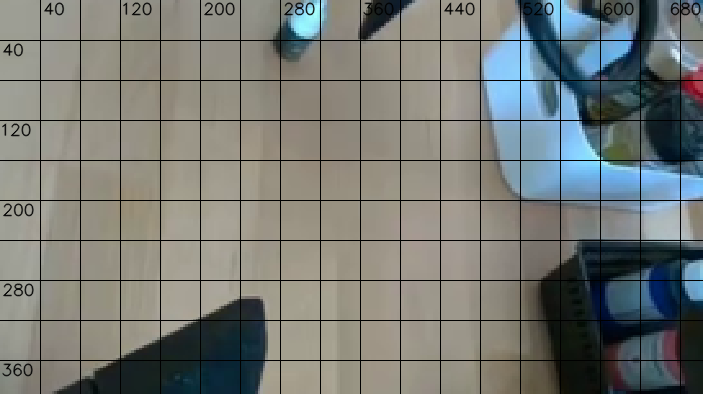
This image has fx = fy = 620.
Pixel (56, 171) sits 29.8 cm from the camera.
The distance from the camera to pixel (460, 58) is 45.4 cm.
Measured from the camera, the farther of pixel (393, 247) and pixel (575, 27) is pixel (575, 27).
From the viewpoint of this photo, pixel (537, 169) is 40.4 cm away.
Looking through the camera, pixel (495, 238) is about 41.0 cm away.
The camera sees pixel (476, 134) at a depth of 43.5 cm.
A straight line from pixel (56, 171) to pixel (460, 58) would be 27.9 cm long.
